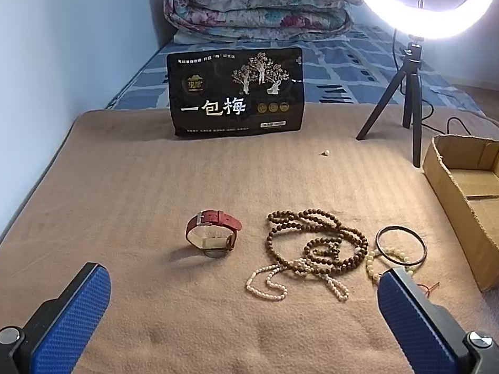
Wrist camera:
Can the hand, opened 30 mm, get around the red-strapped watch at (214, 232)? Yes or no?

no

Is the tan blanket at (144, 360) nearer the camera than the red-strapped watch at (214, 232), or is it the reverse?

the tan blanket

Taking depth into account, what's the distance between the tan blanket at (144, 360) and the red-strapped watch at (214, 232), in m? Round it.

~0.16 m

